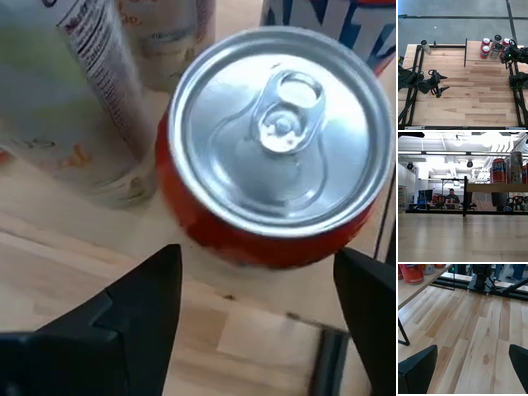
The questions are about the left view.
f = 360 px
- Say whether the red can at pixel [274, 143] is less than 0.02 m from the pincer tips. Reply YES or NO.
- NO
